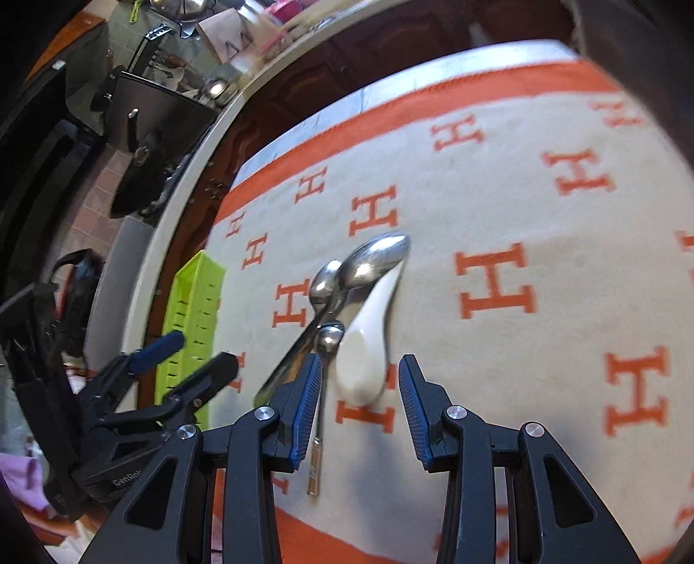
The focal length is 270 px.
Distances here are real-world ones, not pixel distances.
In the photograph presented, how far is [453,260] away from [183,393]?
181mm

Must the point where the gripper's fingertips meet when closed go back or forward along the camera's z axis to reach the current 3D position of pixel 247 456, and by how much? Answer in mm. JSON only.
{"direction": "back", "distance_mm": 73}

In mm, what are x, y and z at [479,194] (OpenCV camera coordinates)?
(87, -74, 168)

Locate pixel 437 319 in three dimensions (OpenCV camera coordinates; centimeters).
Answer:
(4.9, 1.4, 15.9)

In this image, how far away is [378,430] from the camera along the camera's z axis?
0.155m

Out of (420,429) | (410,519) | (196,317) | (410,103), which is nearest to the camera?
(420,429)

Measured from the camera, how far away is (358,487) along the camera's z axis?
0.479 ft

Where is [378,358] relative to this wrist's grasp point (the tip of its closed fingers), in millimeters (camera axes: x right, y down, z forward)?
(11, 0, 29)

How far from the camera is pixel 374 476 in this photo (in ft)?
0.472

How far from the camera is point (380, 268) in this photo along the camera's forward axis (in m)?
0.183

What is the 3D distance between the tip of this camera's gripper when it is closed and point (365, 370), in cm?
3.1

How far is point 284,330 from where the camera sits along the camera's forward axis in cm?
23.4

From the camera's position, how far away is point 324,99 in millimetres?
716

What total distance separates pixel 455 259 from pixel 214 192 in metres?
0.666

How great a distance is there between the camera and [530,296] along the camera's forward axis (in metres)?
0.130

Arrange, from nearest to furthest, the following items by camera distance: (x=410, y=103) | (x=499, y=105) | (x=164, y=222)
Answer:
(x=499, y=105) < (x=410, y=103) < (x=164, y=222)

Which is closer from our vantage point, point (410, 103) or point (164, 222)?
point (410, 103)

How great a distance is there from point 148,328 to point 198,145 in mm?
550

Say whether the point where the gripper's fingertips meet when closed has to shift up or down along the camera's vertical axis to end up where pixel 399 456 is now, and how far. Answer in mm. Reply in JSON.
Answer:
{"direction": "down", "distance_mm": 61}

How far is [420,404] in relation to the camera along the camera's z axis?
8.4 centimetres

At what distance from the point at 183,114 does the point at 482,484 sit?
1.079 metres

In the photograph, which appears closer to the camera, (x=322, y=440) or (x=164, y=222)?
(x=322, y=440)

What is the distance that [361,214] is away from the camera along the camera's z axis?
0.227 metres

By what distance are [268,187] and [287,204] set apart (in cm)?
9.0

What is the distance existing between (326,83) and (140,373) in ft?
2.966

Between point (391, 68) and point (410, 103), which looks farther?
point (391, 68)

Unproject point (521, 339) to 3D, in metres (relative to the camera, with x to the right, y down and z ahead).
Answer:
(0.090, 0.023, 0.126)
